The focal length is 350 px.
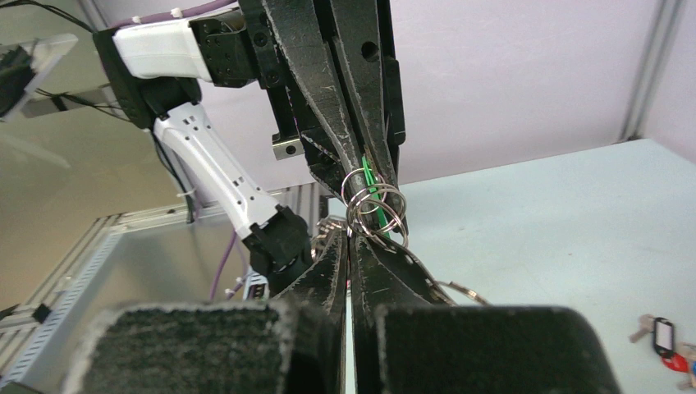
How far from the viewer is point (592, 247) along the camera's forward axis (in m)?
0.55

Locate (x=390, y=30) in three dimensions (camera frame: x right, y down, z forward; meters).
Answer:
(0.021, -0.089, 0.188)

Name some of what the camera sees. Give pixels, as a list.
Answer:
- hoop [454, 286]

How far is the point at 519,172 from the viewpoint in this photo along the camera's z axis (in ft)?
2.41

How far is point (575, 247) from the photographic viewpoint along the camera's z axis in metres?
0.55

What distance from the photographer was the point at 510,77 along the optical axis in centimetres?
72.3

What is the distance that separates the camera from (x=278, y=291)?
54.3cm

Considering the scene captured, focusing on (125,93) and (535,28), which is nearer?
(125,93)

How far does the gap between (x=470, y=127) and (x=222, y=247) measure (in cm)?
58.9

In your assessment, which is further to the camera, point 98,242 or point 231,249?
point 98,242

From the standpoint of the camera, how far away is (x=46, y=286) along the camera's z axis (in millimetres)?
700

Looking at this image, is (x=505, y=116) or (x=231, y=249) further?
(x=505, y=116)

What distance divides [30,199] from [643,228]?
5.060 feet

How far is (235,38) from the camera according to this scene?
0.860ft

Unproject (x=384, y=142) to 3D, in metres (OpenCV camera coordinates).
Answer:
(0.014, -0.023, 0.147)

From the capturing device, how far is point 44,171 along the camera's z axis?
1001 millimetres

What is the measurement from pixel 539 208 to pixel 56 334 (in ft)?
2.86

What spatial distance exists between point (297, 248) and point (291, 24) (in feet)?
1.27
